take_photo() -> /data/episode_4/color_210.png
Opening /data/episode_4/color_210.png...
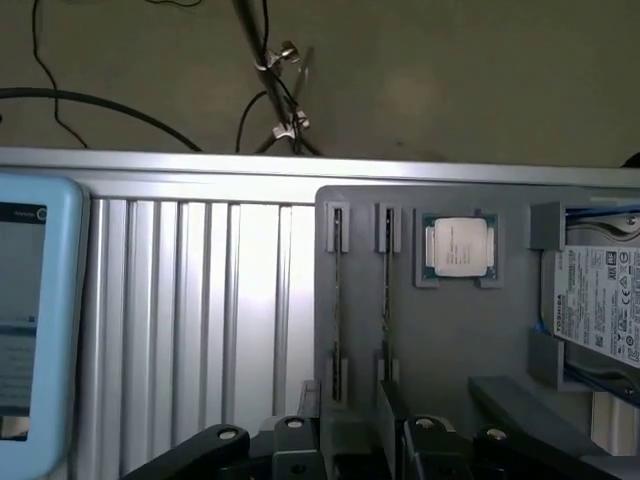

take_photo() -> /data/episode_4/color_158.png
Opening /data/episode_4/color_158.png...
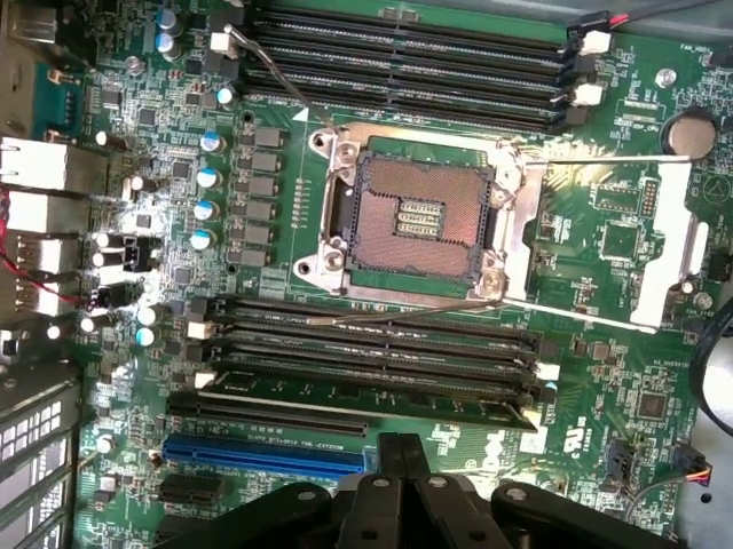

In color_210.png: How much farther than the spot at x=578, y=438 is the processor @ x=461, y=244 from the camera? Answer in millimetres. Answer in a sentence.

The processor @ x=461, y=244 is more remote from the camera than the spot at x=578, y=438 by 86 mm.

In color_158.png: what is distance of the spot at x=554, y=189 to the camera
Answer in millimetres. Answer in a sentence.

The distance between the lens and the spot at x=554, y=189 is 200 mm.

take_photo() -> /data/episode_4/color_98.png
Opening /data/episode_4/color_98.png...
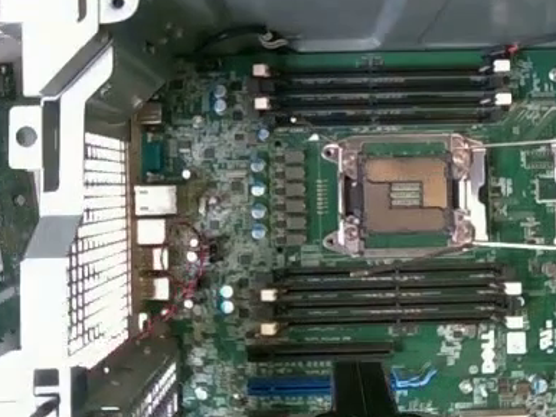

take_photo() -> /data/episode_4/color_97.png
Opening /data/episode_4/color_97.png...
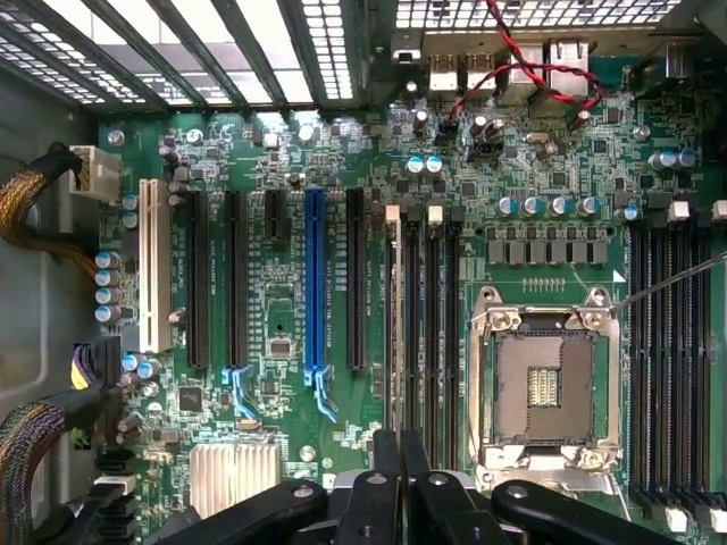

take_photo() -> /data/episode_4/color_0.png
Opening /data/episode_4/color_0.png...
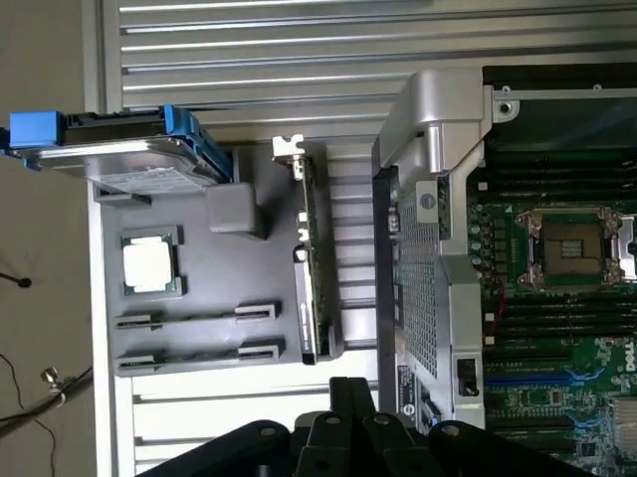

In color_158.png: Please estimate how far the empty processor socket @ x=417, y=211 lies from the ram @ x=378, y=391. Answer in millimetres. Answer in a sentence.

The distance of the empty processor socket @ x=417, y=211 from the ram @ x=378, y=391 is about 81 mm.

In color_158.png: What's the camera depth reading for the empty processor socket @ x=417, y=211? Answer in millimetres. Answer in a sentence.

The distance between the lens and the empty processor socket @ x=417, y=211 is 199 mm.

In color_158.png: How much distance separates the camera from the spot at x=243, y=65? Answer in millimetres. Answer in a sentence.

Relative to the camera, the spot at x=243, y=65 sits at a depth of 179 mm.

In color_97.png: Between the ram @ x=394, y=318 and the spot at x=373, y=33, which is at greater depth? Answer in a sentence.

From the camera's viewpoint, the farther of the ram @ x=394, y=318 and the spot at x=373, y=33 is the ram @ x=394, y=318.

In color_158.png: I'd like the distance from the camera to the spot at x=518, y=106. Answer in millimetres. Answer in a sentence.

The spot at x=518, y=106 appears at a camera distance of 195 mm.

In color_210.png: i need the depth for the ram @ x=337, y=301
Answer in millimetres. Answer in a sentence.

The ram @ x=337, y=301 has a depth from the camera of 289 mm.

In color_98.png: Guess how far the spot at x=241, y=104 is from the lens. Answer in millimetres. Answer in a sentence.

From where the picture was taken, the spot at x=241, y=104 is about 359 mm away.

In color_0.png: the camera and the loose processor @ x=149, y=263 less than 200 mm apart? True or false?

False

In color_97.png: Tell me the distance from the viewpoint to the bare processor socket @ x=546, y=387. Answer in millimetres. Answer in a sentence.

From the lens, the bare processor socket @ x=546, y=387 is about 227 mm away.

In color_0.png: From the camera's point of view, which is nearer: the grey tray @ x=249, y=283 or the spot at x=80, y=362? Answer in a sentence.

Checking the grey tray @ x=249, y=283 against the spot at x=80, y=362, the one with less depth is the grey tray @ x=249, y=283.

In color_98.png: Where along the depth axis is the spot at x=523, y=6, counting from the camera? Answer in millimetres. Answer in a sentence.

The spot at x=523, y=6 has a depth from the camera of 265 mm.

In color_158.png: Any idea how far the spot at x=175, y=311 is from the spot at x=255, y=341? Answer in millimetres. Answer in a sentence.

The distance separating the spot at x=175, y=311 and the spot at x=255, y=341 is roughly 38 mm.

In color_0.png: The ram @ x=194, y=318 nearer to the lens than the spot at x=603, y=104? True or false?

False

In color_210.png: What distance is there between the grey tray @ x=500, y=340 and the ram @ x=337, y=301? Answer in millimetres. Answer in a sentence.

The Euclidean distance from the grey tray @ x=500, y=340 to the ram @ x=337, y=301 measures 127 mm.

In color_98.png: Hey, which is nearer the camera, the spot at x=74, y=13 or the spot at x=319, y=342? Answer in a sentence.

For the spot at x=74, y=13 versus the spot at x=319, y=342, closer to the camera is the spot at x=74, y=13.

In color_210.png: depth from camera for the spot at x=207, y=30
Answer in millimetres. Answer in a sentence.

Relative to the camera, the spot at x=207, y=30 sits at a depth of 1159 mm.

